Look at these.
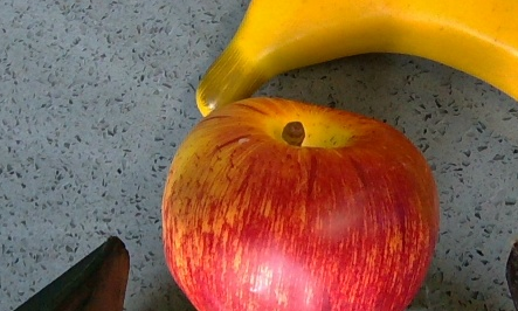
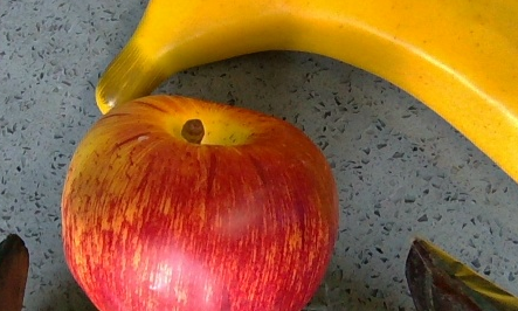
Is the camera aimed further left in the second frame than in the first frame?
No

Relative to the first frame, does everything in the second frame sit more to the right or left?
Left

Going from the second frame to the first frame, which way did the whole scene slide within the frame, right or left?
Right

